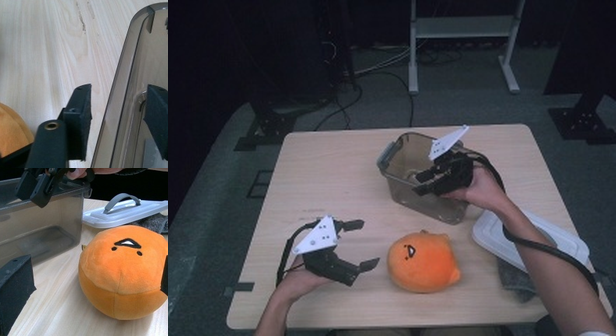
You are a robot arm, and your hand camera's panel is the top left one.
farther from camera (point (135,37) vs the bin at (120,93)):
point (135,37)
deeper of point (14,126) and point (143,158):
point (143,158)
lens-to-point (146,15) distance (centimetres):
15.2
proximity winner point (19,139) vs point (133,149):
point (19,139)
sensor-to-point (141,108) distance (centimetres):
23.3
